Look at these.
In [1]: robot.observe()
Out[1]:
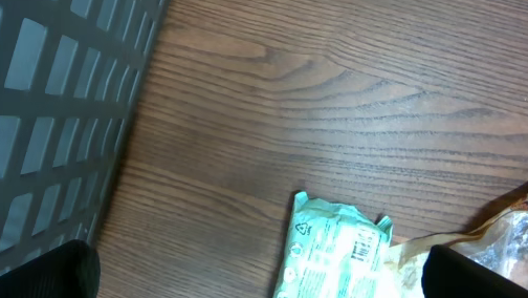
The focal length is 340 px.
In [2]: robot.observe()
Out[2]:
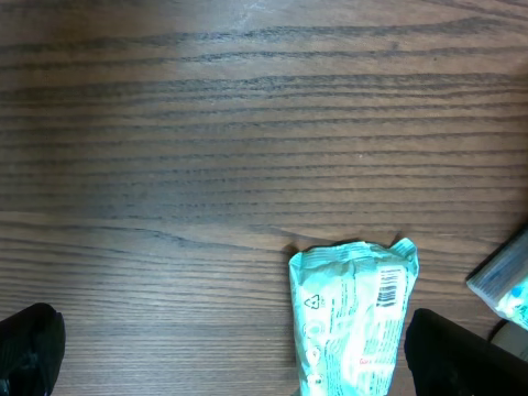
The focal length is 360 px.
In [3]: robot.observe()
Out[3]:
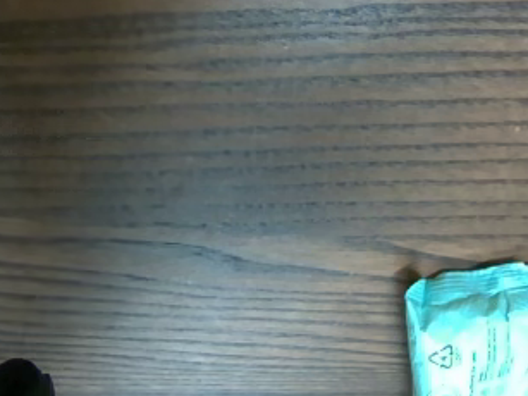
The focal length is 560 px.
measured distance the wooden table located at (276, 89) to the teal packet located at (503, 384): 13.7 centimetres
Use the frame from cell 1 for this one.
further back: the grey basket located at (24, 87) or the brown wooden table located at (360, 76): the brown wooden table
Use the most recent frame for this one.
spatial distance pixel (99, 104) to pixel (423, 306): 12.7 centimetres
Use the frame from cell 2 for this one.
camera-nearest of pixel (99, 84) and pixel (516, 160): pixel (99, 84)
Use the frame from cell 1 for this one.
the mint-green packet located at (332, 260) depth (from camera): 26.1 centimetres
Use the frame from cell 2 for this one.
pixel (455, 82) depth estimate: 19.0 centimetres
